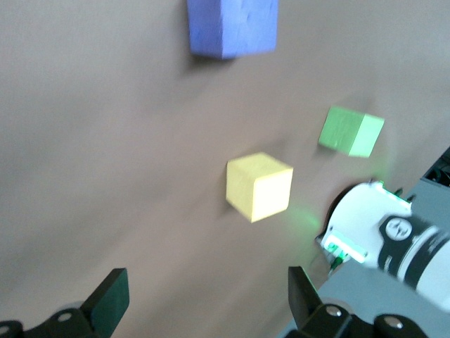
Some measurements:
<question>Someone meant to say 'the left one' of the blue-purple block at [227, 28] and the green cube at [350, 132], as the camera sees them, but said 'the right one' by mistake. Which did they intend, the blue-purple block at [227, 28] or the green cube at [350, 132]?
(a) the green cube
(b) the blue-purple block</question>
<answer>(b)</answer>
<question>Measuring horizontal pixel position from the image's left edge, is the green cube at [350, 132] nearer to that edge than the yellow block at [258, 179]?
(a) yes
(b) no</question>
<answer>(b)</answer>
